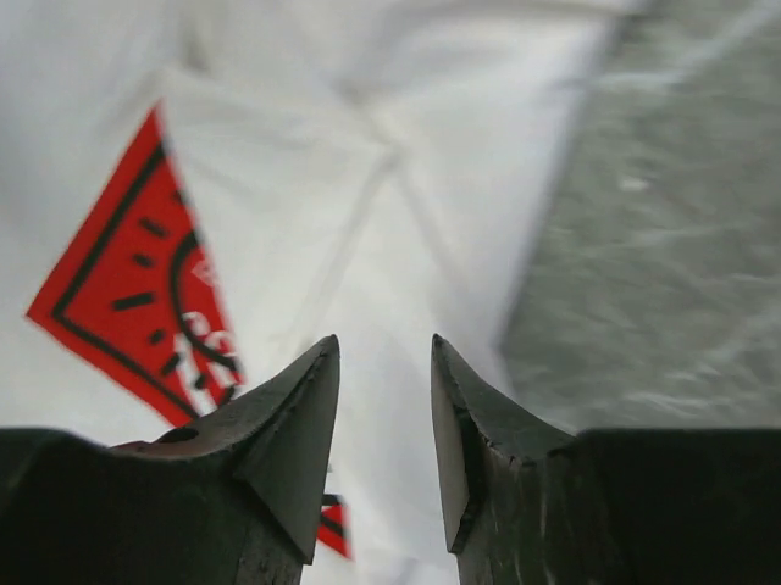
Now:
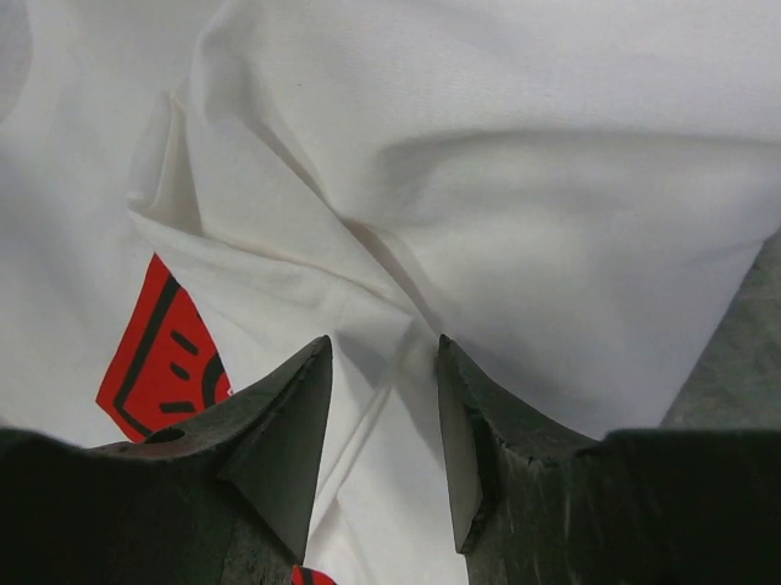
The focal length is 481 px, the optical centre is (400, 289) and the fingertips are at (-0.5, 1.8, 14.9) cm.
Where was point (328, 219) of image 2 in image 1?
[325, 80]
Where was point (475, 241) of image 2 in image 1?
[429, 99]
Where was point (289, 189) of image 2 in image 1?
[294, 48]
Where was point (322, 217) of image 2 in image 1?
[320, 77]
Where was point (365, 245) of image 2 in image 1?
[351, 100]
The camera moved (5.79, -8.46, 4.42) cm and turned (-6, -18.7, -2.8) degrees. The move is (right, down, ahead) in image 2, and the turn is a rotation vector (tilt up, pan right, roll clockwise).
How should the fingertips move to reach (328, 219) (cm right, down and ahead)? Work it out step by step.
Same point in image 1: (325, 80)
Lens distortion: small
With the camera's turn undone = (325, 80) rotated by (6, 18.7, 2.8) degrees = (496, 15)
Shift in y = 15 − 219 = -204 px
Pixels from centre = 15 − 289 = -274 px
Depth = (focal length × move down − pixels from centre × move ahead) ÷ shift = (481 × (-8.46) − (-274) × 4.42) ÷ (-204) = (-4069.26 − (-1211.08)) ÷ (-204) = -2858.18 ÷ (-204) = 14.0 cm
Right of the camera = (x − centre x) × depth ÷ focal length = (328 − 400) × 14.0 ÷ 481 = -2.1 cm
Down from the camera = (y − centre y) × depth ÷ focal length = (219 − 289) × 14.0 ÷ 481 = -2.0 cm
Offset = (right, down, depth) − fingertips = (-2.1, -2.0, 14.0) − (-0.5, 1.8, 14.9) = (-1.6, -3.8, -0.9) cm
Between the fingers? no
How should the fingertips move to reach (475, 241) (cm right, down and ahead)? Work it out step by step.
Same point in image 1: (429, 99)
Lens distortion: small
With the camera's turn undone = (429, 99) rotated by (6, 18.7, 2.8) degrees = (614, 25)
Shift in y = 25 − 241 = -216 px
Pixels from centre = 25 − 289 = -264 px
Depth = (focal length × move down − pixels from centre × move ahead) ÷ shift = (481 × (-8.46) − (-264) × 4.42) ÷ (-216) = (-4069.26 − (-1166.88)) ÷ (-216) = -2902.38 ÷ (-216) = 13.4 cm
Right of the camera = (x − centre x) × depth ÷ focal length = (475 − 400) × 13.4 ÷ 481 = 2.1 cm
Down from the camera = (y − centre y) × depth ÷ focal length = (241 − 289) × 13.4 ÷ 481 = -1.3 cm
Offset = (right, down, depth) − fingertips = (2.1, -1.3, 13.4) − (-0.5, 1.8, 14.9) = (2.6, -3.1, -1.5) cm
Between the fingers? no
